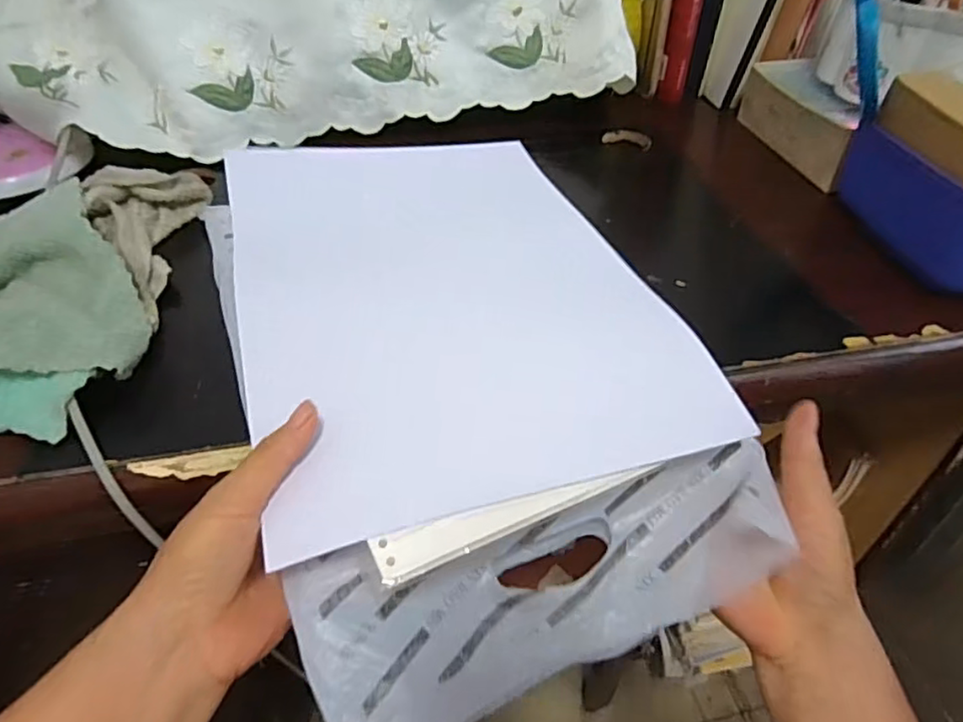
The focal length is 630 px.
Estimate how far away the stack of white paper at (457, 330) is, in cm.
43.3
